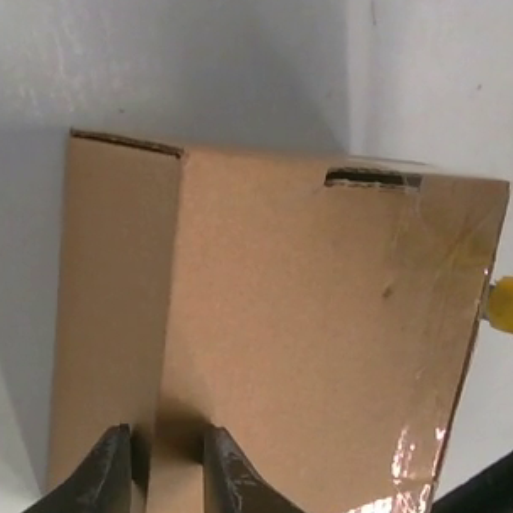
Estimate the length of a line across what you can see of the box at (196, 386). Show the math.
Real size ≈ 11.6 cm
Edges: (55, 373), (453, 411)
Size in the image = √((453 - 55)² + (411 - 373)²) = 400 px
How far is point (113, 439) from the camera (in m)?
0.133
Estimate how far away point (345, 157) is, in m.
0.165
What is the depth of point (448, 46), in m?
0.225
